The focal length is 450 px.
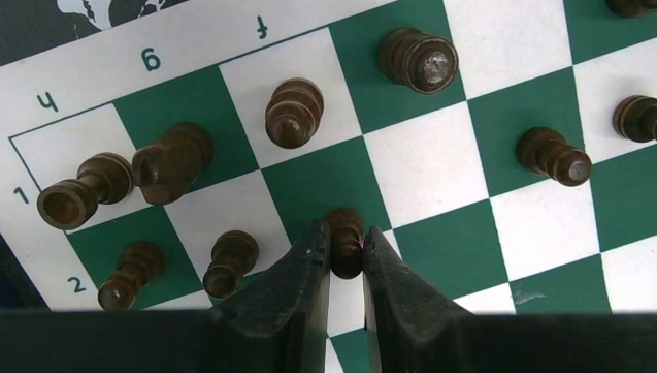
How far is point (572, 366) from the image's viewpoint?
0.030 m

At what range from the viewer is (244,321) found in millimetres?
73

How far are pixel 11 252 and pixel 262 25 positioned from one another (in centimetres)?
12.3

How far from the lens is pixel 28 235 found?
16.3 cm

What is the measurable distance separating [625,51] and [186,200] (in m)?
0.157

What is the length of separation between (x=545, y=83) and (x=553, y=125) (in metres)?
0.015

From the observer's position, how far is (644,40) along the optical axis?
140 millimetres

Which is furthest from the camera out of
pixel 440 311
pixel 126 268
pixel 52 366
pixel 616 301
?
pixel 616 301

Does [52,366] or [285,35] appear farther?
[285,35]

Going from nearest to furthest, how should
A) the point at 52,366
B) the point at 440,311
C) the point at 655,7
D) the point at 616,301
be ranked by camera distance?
the point at 52,366
the point at 440,311
the point at 655,7
the point at 616,301

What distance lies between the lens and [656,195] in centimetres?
15.8

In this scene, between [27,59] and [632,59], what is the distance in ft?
0.643

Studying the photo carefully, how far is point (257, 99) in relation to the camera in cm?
14.7

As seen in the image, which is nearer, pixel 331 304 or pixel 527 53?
pixel 527 53

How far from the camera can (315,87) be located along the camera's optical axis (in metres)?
0.143

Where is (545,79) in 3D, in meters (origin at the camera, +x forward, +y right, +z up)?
(0.144, 0.072, 0.036)

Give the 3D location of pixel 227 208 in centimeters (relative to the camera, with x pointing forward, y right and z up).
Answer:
(15.9, -3.5, -0.8)

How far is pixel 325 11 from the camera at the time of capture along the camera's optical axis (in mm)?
138

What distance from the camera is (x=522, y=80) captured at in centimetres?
14.4

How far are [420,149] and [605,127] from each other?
2.59 inches

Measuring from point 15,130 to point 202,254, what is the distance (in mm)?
73

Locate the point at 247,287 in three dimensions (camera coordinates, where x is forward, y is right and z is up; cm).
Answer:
(9.3, -1.7, -2.1)
